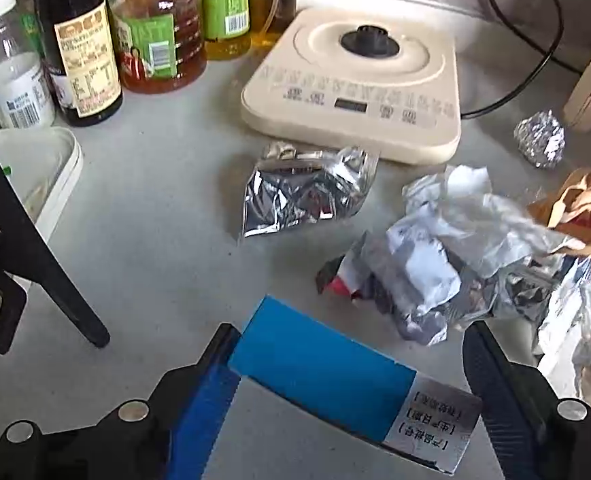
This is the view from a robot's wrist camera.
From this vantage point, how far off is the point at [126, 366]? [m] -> Approximately 0.205 meters
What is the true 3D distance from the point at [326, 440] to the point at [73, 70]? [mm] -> Approximately 308 millimeters
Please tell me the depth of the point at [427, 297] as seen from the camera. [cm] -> Approximately 19.1 centimeters
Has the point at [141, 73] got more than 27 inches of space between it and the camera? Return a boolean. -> False
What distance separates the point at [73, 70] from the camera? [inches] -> Approximately 10.8 inches
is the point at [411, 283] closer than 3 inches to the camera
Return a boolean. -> False
